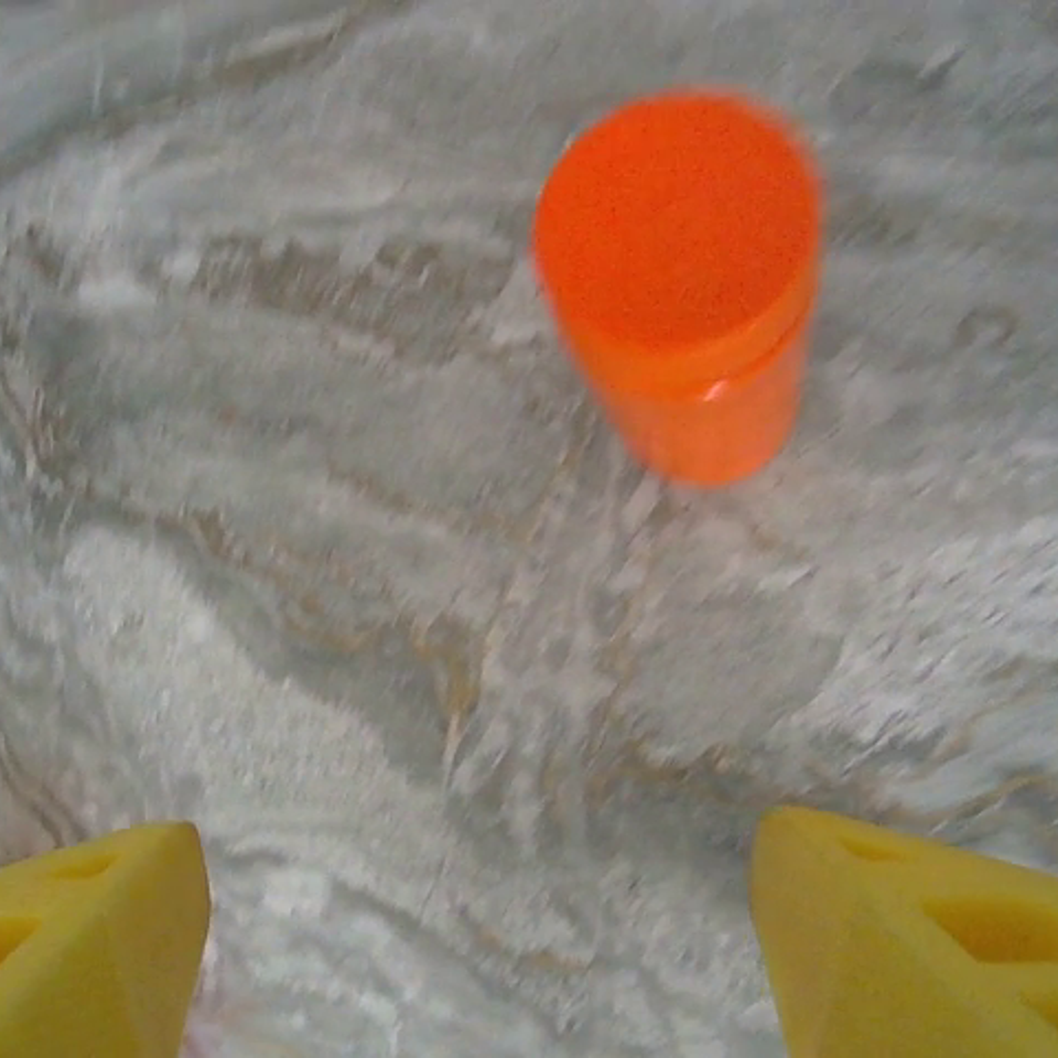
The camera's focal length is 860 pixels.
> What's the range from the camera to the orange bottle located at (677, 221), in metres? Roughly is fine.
Somewhere near 0.15 metres.
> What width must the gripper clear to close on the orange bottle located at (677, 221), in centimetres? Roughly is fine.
Maybe 5 centimetres.
